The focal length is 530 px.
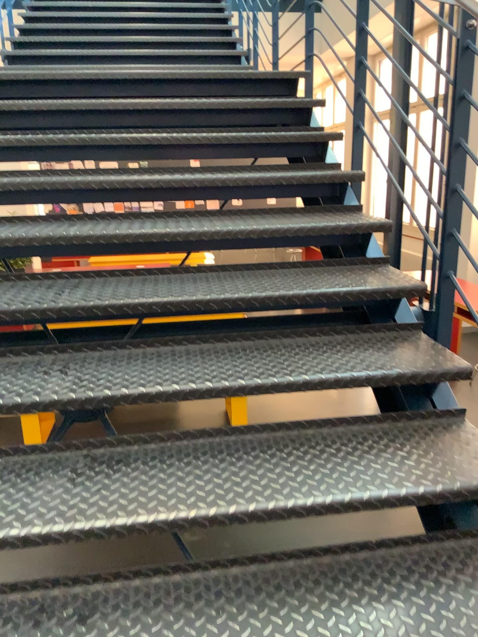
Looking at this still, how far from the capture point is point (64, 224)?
197 cm

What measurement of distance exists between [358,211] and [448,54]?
0.75 metres

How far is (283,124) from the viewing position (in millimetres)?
2754

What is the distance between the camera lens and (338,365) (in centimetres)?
149

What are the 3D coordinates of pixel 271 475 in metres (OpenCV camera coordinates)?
(0.08, 0.40, 1.28)

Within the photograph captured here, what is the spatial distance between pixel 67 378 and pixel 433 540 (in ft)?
3.37

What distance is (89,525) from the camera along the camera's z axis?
1.13m

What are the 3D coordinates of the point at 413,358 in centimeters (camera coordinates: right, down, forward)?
(51, 14, 155)

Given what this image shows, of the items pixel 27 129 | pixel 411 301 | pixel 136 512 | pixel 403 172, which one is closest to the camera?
pixel 136 512

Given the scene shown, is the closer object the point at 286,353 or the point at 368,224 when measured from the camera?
the point at 286,353

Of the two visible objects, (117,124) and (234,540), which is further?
(117,124)

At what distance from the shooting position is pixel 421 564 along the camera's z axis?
1.21 m

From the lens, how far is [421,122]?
5.96 feet

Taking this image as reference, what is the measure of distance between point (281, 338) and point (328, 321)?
0.23m

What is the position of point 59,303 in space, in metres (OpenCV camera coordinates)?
(-0.55, -0.02, 1.65)

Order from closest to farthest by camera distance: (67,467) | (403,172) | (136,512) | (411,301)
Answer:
(136,512), (67,467), (411,301), (403,172)

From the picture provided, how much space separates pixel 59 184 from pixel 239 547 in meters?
1.58

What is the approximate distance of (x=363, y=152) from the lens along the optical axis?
2.33 meters

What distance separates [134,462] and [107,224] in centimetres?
99

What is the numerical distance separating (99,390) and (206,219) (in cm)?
90

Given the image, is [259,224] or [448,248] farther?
[259,224]

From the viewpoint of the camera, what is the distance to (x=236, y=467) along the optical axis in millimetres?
1320

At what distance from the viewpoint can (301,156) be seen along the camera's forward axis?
2564 mm
